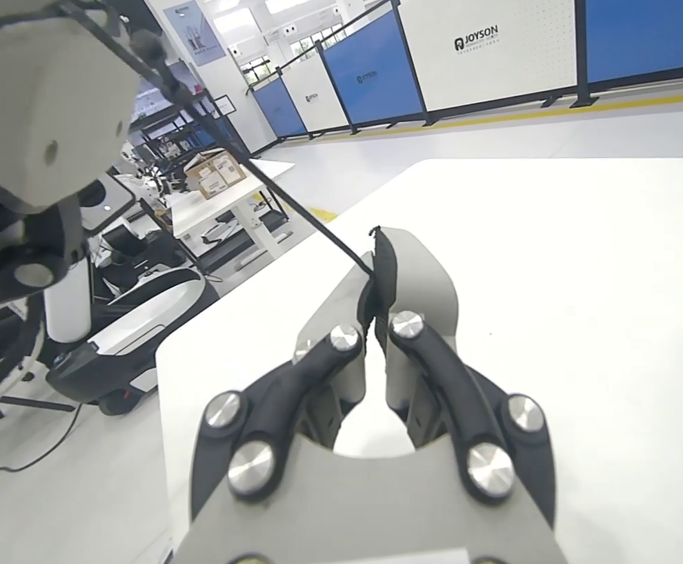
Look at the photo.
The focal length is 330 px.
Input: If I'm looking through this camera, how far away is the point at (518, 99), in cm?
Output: around 212.2 cm
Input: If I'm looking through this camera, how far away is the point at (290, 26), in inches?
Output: around 193.3 in
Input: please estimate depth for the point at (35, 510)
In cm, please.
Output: around 158.8 cm
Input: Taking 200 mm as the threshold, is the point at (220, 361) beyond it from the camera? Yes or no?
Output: yes
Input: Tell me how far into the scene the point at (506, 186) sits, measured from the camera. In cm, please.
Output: around 40.3 cm
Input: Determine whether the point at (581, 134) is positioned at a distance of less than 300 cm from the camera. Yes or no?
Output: yes
